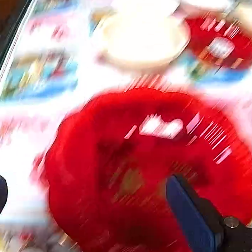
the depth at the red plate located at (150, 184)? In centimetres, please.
22.5 cm.
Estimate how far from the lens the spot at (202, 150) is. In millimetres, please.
232 mm.
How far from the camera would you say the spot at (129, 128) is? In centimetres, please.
25.9 cm.
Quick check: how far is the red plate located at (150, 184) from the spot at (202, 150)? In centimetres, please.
6.7 cm.
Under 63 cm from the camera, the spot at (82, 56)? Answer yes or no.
Yes.
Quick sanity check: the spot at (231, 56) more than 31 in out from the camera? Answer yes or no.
No.
